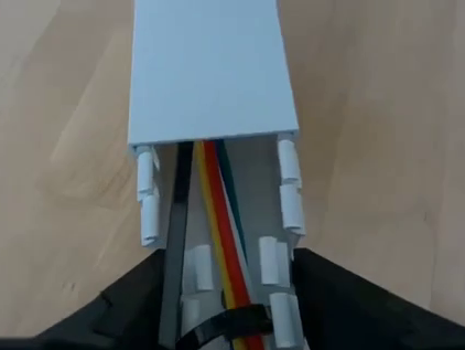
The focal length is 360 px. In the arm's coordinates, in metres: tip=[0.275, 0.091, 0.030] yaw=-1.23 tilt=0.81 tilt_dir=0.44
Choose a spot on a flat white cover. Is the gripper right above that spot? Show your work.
Flat white cover: pixel (213, 66)
Spot straight below the gripper: (237, 264)
Error right in the image: about -0.003 m
Error up in the image: about 0.048 m
Image right, in the arm's axes = (cos(yaw), sin(yaw)) = (cos(-1.23), sin(-1.23)) = (0.334, -0.942)
Image up, in the arm's axes = (-sin(yaw), cos(yaw)) = (0.942, 0.334)
Move = error right * image right + error up * image up = -0.003 * (0.334, -0.942) + 0.048 * (0.942, 0.334) = (0.044, 0.019) m
Goal = tip + move = (0.275, 0.091) + (0.044, 0.019) = (0.319, 0.110) m
Distance to move = sqrt(0.044^2 + 0.019^2) = 0.048 m
Lined up (within 0.02 m)? 0.048 >= 0.02, so no
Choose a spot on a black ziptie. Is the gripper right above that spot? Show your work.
Black ziptie: pixel (224, 324)
Spot straight below the gripper: (237, 264)
Error right in the image: about -0.004 m
Error up in the image: about -0.019 m
Image right, in the arm's axes = (cos(yaw), sin(yaw)) = (cos(-1.23), sin(-1.23)) = (0.334, -0.942)
Image up, in the arm's axes = (-sin(yaw), cos(yaw)) = (0.942, 0.334)
Move = error right * image right + error up * image up = -0.004 * (0.334, -0.942) + (-0.019) * (0.942, 0.334) = (-0.019, -0.003) m
Goal = tip + move = (0.275, 0.091) + (-0.019, -0.003) = (0.256, 0.088) m
Distance to move = sqrt((-0.019)^2 + (-0.003)^2) = 0.019 m
Lined up (within 0.02 m)? 0.019 < 0.02, so yes
